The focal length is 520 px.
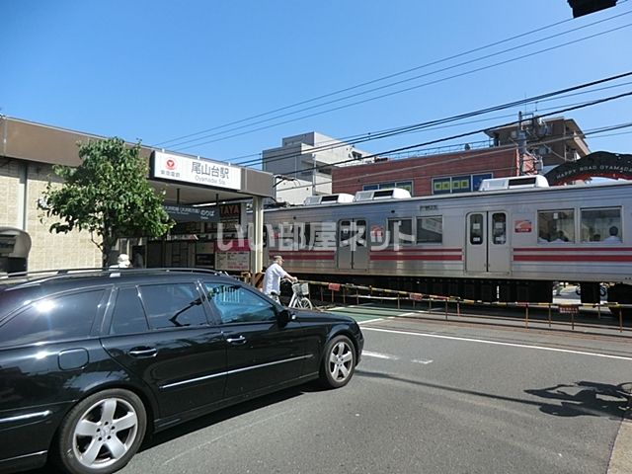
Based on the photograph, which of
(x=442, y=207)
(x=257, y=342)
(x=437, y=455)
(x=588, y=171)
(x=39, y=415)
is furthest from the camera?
(x=588, y=171)

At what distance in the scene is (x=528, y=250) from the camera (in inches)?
559

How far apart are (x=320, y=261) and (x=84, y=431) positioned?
1444cm

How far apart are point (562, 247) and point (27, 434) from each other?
13345mm

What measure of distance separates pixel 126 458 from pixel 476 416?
133 inches

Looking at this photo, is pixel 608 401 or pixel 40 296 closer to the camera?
pixel 40 296

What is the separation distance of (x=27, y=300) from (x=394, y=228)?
13550 millimetres

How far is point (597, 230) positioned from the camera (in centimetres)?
1334

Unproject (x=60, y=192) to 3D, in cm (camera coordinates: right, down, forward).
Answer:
(-418, -74, 851)

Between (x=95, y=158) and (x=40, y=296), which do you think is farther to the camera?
(x=95, y=158)

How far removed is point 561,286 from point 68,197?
2109 centimetres

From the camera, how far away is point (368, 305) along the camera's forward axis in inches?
640

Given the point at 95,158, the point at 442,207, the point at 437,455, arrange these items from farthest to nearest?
the point at 442,207 → the point at 95,158 → the point at 437,455

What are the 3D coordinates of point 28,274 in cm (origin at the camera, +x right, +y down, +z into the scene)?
(-266, 34, 480)

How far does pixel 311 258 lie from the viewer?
60.5 ft

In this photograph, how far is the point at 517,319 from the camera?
1321 centimetres

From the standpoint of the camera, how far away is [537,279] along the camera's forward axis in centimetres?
1415

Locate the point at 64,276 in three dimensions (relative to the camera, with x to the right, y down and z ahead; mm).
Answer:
(-2213, 343, 4570)

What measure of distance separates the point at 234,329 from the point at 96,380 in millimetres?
1493

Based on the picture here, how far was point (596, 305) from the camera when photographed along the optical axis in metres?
11.4

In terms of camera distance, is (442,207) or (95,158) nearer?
(95,158)

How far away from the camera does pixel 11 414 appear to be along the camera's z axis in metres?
3.51

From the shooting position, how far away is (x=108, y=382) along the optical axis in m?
4.00
